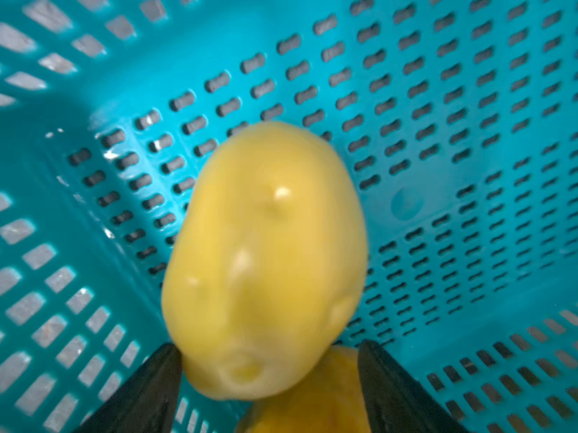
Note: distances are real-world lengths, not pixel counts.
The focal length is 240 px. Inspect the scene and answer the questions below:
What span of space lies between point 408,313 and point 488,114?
0.104 metres

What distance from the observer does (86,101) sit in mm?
81

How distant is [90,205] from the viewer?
94mm

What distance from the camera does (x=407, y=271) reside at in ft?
0.456

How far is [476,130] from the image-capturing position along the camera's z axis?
119mm

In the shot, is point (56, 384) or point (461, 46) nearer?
point (56, 384)

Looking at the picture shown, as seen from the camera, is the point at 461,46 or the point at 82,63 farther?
the point at 461,46

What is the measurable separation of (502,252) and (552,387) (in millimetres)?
64

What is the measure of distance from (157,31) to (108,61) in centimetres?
1.9

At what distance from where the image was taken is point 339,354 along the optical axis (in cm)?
12.6

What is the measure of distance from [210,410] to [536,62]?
0.226m

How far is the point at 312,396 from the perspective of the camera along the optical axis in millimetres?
108

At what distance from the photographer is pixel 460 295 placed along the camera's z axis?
154 mm

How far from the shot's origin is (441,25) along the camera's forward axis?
102 mm

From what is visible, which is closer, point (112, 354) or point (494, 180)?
point (112, 354)

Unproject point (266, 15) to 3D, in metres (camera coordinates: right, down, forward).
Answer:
(-0.009, -0.067, 0.085)

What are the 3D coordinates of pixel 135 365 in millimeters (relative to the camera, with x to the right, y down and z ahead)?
(-69, 62, 103)
